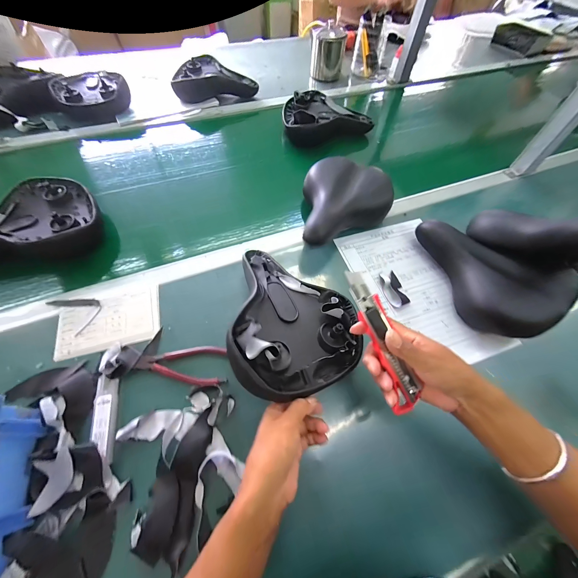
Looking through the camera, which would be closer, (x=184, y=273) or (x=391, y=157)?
(x=184, y=273)

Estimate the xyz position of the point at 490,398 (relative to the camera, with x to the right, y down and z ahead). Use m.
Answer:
(0.201, 0.109, 0.246)

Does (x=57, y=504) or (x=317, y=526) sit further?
(x=317, y=526)

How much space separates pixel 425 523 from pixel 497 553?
74 millimetres

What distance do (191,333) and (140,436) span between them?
0.476ft

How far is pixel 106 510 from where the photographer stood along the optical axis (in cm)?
28.2

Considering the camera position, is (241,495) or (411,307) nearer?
(241,495)

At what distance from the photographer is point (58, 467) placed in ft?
0.960

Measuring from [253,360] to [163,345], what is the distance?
0.180 metres

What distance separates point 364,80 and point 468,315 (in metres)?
0.982

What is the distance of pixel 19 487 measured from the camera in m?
0.275

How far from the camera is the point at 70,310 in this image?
1.339ft

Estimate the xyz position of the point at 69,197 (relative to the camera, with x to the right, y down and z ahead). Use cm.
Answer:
(-44.8, -18.7, 50.3)

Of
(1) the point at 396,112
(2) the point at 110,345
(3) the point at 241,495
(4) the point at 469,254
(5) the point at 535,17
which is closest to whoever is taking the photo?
(3) the point at 241,495

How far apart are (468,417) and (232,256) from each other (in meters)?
0.421

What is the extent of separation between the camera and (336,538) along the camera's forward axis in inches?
13.49

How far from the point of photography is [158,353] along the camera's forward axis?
37.0cm

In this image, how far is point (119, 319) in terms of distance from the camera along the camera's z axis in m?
0.402

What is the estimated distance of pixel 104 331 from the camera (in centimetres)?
39.2

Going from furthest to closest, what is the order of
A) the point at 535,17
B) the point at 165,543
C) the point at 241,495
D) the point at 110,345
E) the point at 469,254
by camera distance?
the point at 535,17, the point at 469,254, the point at 110,345, the point at 165,543, the point at 241,495

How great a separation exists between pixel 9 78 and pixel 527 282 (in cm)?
139.1

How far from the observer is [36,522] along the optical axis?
272 mm

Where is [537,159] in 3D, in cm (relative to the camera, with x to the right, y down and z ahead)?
(59.9, -31.2, 59.5)
